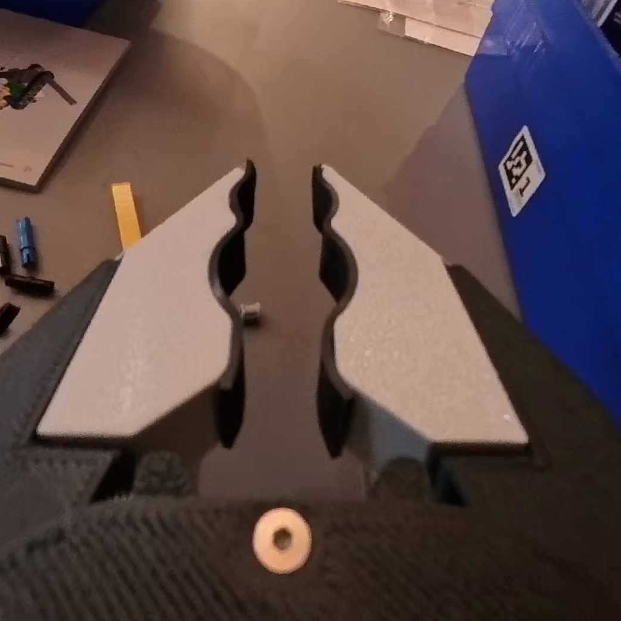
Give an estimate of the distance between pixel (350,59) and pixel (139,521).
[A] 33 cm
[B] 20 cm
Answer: A
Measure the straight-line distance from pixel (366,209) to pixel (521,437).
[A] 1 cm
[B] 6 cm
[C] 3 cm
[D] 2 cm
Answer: B
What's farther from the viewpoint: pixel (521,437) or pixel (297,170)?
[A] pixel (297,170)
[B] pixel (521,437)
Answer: A
